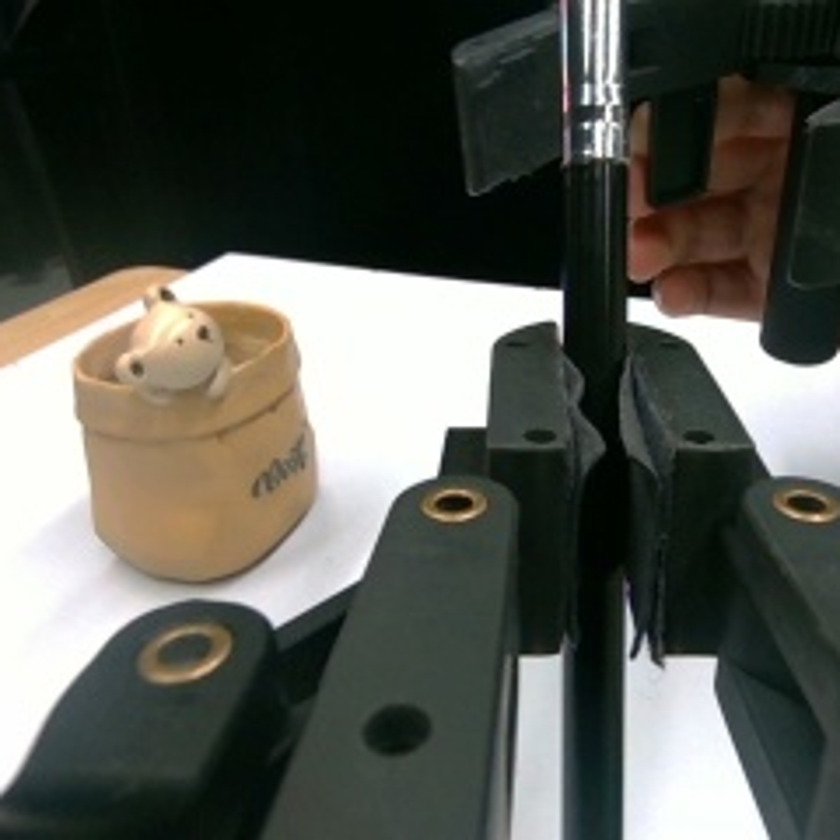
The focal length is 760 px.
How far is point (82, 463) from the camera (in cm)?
34.6
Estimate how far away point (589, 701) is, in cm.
10.3
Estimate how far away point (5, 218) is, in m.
2.214
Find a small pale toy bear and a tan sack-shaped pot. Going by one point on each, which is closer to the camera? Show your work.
Small pale toy bear: pixel (173, 362), depth ≈ 23.0 cm
Tan sack-shaped pot: pixel (204, 463), depth ≈ 25.6 cm
Compare the depths: 23.0 < 25.6
Closer to the camera: small pale toy bear
